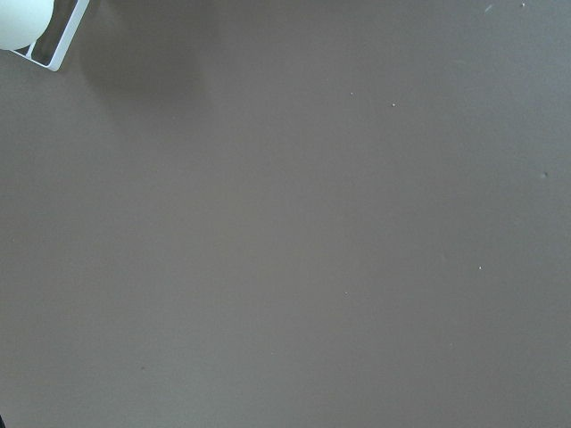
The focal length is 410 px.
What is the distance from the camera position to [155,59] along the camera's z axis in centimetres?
40.3

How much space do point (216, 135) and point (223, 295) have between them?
0.158 m

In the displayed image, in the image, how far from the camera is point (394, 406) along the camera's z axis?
41.3 centimetres

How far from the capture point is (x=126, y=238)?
0.413 meters

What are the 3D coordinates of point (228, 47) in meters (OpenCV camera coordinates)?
(-0.055, -0.163, 0.400)

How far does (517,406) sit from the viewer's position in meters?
0.409

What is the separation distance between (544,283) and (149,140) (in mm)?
409

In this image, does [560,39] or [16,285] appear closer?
[560,39]

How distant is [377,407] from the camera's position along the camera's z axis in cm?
41.4

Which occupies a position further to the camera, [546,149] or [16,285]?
[16,285]

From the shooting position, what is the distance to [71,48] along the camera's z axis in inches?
15.95

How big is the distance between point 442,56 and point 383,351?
0.291 m

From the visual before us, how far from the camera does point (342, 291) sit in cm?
40.9

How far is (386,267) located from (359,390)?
12.7 cm

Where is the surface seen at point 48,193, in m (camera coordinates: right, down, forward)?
(-0.237, -0.023, 0.414)

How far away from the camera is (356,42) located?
0.395 metres

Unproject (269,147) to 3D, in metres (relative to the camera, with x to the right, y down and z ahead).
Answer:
(-0.016, -0.067, 0.404)

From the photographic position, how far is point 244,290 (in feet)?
1.353

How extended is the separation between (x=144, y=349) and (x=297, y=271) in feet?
0.571

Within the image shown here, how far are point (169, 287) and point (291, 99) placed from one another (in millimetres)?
221
